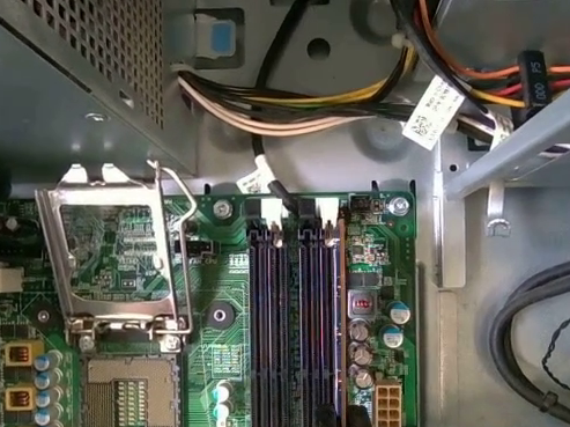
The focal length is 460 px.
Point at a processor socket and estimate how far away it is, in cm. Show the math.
Position in the image: (130, 399)
Edge pixels: (84, 406), (178, 406)
Apparent size = 178 - 84 = 94 px
True size ≈ 3.9 cm
Depth = focal length * true size / apparent size = 460 * 3.9 / 94 = 19.1 cm
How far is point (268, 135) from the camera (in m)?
0.188
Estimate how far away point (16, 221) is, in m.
0.179
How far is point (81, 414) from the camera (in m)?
0.189
